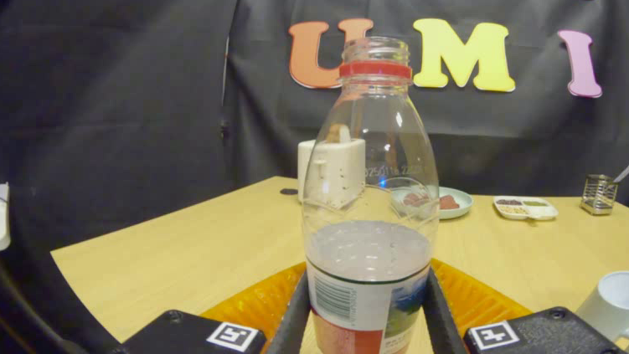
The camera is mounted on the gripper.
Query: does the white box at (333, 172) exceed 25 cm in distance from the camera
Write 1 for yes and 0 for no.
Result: 0
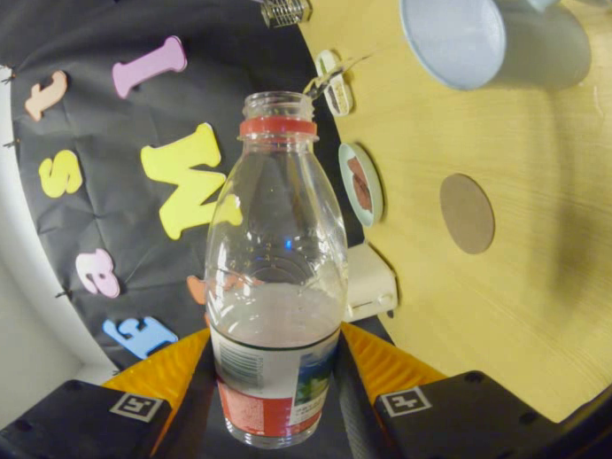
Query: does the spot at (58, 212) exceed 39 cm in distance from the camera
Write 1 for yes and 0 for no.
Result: 1
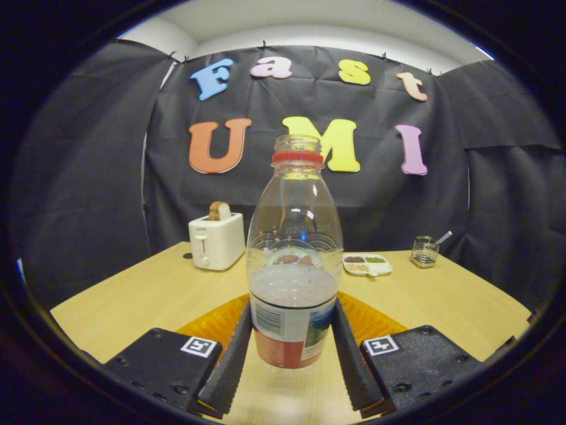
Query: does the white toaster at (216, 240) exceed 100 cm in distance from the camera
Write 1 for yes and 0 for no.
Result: 0
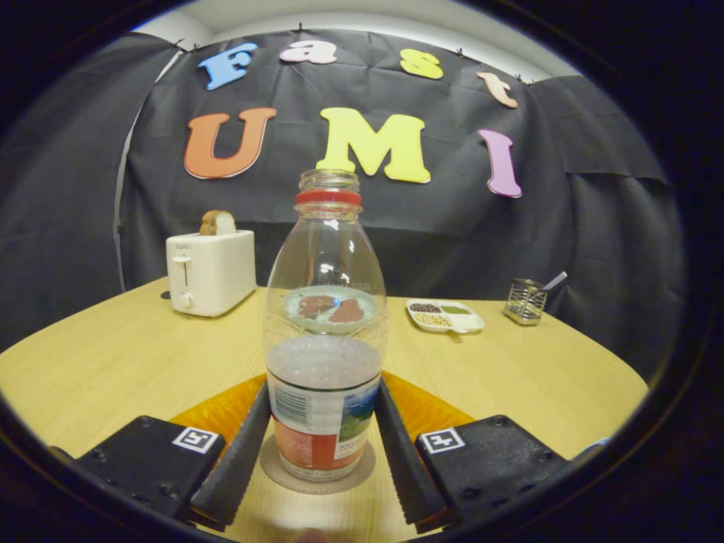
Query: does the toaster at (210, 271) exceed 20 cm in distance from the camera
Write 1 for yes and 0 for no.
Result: 1
